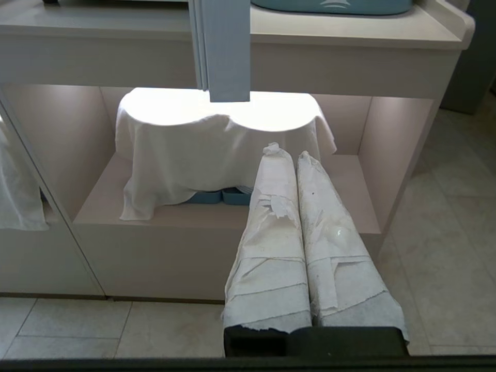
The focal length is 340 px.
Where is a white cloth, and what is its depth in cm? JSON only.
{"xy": [191, 141], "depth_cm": 81.7}
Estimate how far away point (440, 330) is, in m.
1.13
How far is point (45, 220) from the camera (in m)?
0.88
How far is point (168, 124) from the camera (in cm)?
79.7
